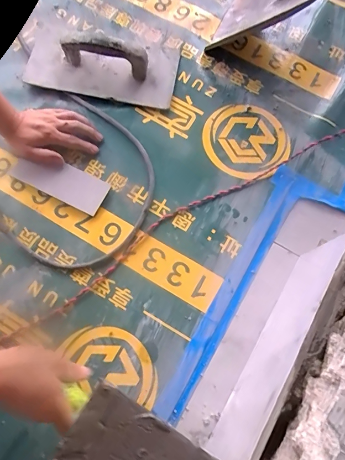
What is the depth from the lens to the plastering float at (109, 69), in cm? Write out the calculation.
Opposite edges: (30, 52), (175, 81)
Actual size across the line of sight ~ 28.4 cm
Size in pixels = sqrt((175 - 30)**2 + (81 - 52)**2) = 148 px
Focal length ~ 340 px
Distance from the camera = focal length * actual size / size in pixels = 340 * 28.4 / 148 = 65.2 cm
